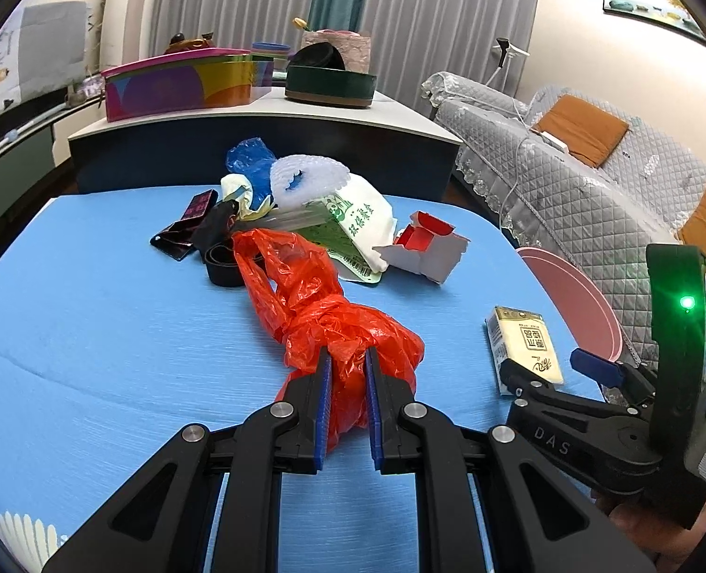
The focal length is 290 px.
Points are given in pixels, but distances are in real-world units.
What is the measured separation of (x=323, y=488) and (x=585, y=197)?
860 mm

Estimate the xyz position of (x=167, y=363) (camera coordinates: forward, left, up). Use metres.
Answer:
(0.159, 0.124, -0.052)

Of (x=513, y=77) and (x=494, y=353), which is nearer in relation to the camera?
(x=494, y=353)

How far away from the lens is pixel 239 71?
273mm

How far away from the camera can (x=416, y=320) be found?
0.227 metres

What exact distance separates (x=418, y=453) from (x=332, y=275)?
112 mm

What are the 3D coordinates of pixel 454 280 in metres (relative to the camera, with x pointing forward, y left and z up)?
(0.273, -0.100, 0.006)

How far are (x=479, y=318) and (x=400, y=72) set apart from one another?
2161mm

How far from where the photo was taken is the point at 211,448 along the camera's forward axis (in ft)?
0.198

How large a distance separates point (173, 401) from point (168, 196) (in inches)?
10.74

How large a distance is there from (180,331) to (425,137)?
345mm

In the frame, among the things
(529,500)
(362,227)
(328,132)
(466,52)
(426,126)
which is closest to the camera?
(529,500)

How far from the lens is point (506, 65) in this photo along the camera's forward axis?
1.462m

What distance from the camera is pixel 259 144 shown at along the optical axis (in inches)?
10.57

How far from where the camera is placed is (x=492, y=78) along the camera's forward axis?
1568 millimetres

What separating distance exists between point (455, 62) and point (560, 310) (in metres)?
2.143

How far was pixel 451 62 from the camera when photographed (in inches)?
63.37

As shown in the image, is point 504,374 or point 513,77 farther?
point 513,77

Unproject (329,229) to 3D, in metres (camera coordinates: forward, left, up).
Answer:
(0.244, 0.020, 0.049)

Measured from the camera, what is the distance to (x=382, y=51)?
154.8cm

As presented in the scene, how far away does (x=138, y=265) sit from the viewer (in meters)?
0.213

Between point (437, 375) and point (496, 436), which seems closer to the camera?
point (496, 436)

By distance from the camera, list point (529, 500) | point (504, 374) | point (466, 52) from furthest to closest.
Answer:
point (466, 52), point (504, 374), point (529, 500)
